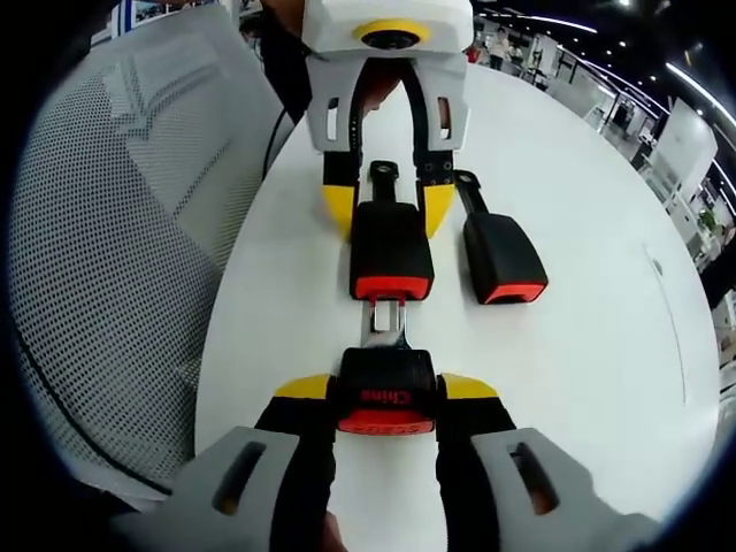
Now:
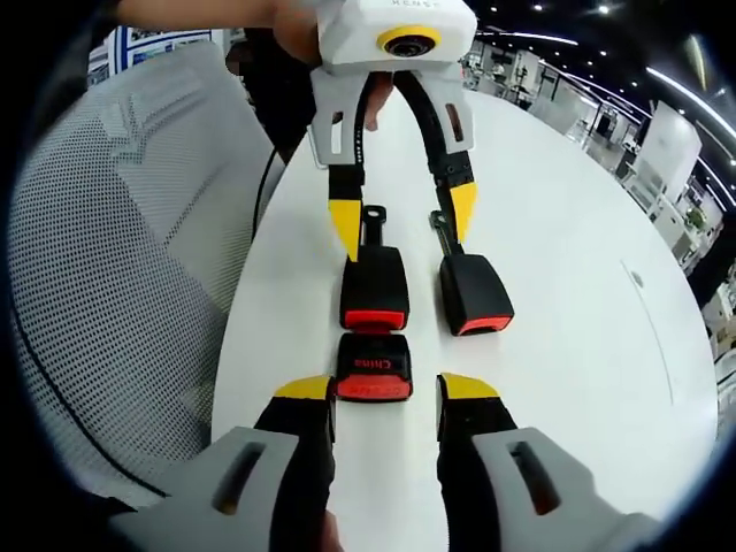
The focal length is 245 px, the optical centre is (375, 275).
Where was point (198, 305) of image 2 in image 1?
[190, 267]
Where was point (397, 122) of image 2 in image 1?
hidden
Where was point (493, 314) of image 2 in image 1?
[525, 281]
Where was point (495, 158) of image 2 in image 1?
[513, 130]
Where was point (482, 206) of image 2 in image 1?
[503, 173]
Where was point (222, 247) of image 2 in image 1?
[221, 206]
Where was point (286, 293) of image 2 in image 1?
[290, 253]
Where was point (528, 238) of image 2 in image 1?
[551, 210]
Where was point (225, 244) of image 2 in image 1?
[225, 202]
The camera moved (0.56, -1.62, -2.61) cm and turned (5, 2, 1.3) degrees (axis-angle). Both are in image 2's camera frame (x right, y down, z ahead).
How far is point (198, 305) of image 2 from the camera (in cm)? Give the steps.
Match in image 1: (190, 267)
Lens distortion: too large to triangulate
Depth by eye ≈ 17.3 cm
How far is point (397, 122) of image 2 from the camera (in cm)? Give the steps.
Match in image 1: hidden, so can't triangulate
Depth by eye ≈ 50.9 cm
